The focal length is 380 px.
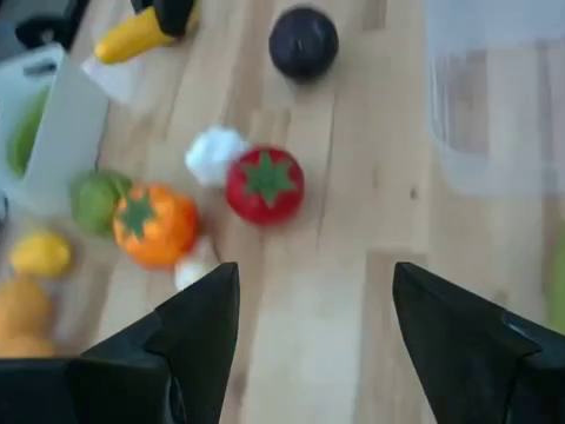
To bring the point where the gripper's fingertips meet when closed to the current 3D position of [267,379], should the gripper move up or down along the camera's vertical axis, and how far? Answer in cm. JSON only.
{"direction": "down", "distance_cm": 11.4}

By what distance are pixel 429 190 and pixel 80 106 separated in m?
0.410

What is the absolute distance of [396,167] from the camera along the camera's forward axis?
325 mm

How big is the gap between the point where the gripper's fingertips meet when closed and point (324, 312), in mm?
206

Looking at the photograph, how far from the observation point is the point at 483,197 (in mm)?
290

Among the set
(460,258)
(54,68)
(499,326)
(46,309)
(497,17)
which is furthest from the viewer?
(54,68)

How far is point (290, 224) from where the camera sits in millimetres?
345

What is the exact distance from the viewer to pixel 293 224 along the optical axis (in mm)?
343

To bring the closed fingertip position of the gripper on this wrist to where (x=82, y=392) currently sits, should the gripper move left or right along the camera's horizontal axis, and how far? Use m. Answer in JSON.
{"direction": "left", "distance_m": 0.030}

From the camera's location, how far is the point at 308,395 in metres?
0.287

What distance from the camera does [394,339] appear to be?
0.914ft

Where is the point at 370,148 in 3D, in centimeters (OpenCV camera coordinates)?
(7.8, -5.6, 34.1)

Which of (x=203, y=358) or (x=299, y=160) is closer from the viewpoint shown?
(x=203, y=358)

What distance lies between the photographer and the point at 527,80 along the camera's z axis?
308 millimetres

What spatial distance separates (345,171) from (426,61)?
5.00 inches

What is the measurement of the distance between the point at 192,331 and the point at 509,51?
0.365m

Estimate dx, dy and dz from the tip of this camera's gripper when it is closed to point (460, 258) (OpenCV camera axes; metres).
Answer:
(0.122, 0.014, 0.172)

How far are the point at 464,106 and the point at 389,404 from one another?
0.244 m

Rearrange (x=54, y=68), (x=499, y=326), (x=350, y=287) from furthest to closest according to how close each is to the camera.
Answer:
(x=54, y=68) > (x=350, y=287) > (x=499, y=326)

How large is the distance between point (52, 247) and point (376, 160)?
0.343 metres

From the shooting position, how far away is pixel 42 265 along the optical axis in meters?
0.396

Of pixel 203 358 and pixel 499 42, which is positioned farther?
pixel 499 42

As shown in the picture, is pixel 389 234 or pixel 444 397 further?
pixel 389 234

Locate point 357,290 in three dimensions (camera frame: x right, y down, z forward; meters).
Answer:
(0.059, 0.062, 0.301)

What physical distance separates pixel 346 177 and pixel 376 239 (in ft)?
0.210

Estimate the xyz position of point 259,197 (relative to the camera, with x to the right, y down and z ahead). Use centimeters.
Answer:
(-1.8, -1.1, 29.5)

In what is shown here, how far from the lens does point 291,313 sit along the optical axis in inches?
12.39
